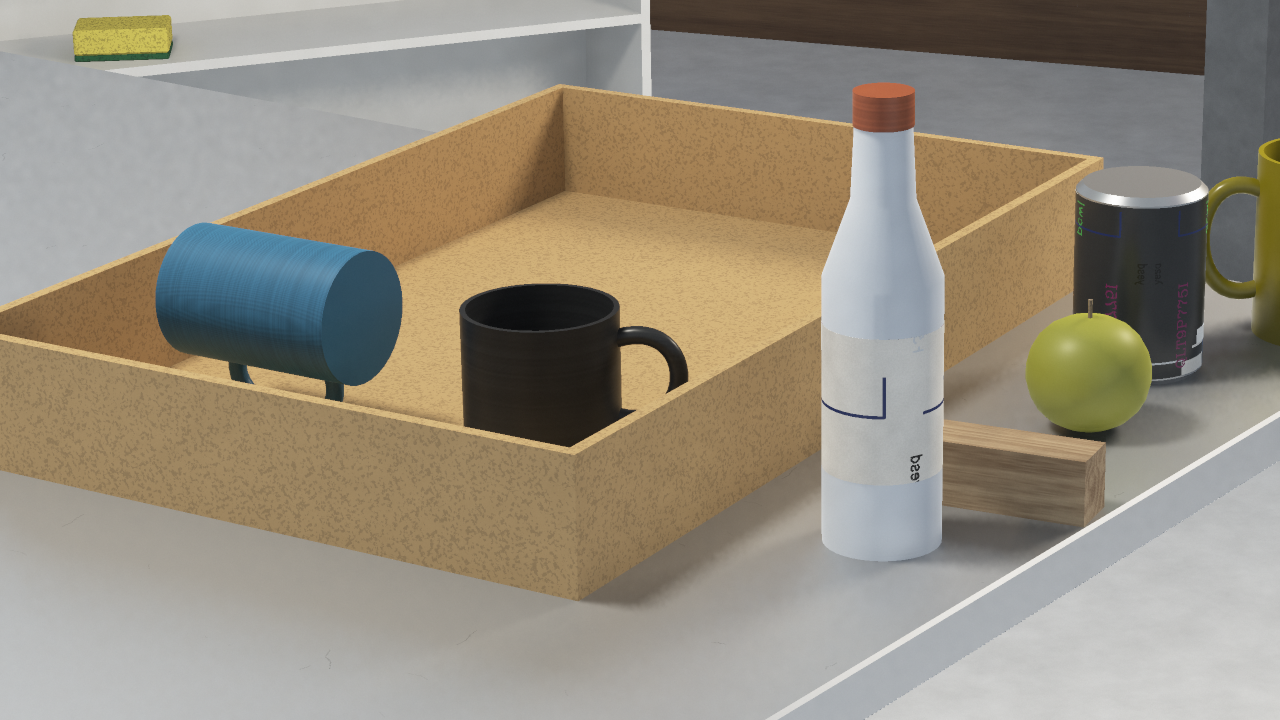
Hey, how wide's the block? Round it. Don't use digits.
Four centimetres.
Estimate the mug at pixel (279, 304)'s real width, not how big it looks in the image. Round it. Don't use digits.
Seven centimetres.
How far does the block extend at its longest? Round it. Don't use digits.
Eight centimetres.
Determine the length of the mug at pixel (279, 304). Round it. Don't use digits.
Thirteen centimetres.
